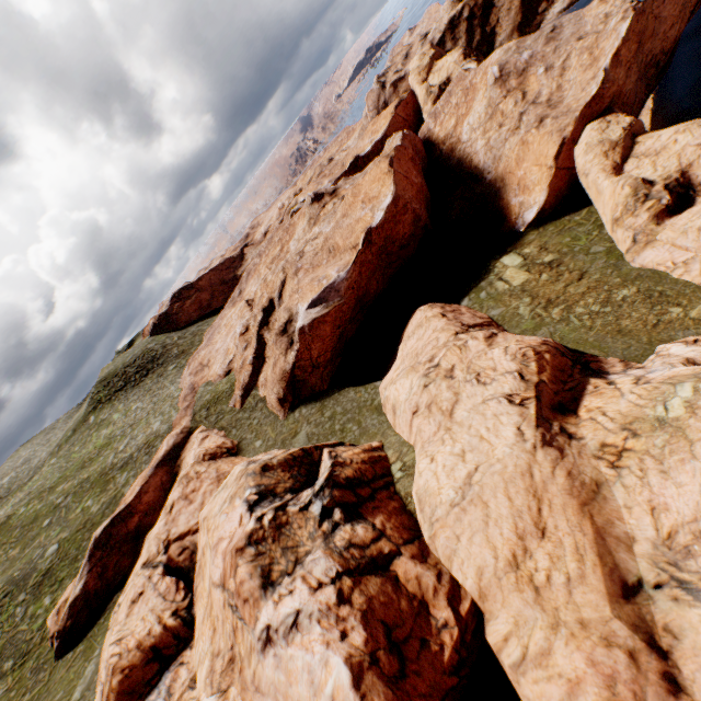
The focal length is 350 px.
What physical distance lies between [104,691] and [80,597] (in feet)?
36.2

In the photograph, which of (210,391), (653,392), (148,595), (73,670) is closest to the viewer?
(653,392)

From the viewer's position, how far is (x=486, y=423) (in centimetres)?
1667

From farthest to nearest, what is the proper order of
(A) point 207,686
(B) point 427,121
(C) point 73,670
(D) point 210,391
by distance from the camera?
(B) point 427,121
(D) point 210,391
(C) point 73,670
(A) point 207,686

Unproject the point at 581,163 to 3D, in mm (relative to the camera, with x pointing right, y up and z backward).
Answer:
(17226, 13953, -26188)

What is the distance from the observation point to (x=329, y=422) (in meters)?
27.3

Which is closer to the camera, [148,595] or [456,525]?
[456,525]

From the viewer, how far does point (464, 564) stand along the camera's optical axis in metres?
13.7

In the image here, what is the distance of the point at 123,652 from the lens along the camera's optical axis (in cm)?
1800

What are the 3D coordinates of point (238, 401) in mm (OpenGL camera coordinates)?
(-11381, -5163, -35531)

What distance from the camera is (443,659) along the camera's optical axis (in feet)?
39.1

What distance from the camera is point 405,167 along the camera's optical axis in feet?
120

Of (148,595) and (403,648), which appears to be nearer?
(403,648)

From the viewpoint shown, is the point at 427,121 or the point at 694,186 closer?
the point at 694,186

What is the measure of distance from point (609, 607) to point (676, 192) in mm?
23432

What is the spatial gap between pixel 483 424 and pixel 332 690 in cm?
1151

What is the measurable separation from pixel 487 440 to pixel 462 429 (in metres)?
1.57

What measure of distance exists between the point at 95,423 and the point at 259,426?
124 ft

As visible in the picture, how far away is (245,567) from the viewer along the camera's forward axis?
1541cm

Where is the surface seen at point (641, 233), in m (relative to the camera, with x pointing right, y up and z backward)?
(17.99, 7.22, -21.69)

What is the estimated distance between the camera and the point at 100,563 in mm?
26938

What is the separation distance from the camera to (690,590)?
33.7 ft

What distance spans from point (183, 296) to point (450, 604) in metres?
68.5
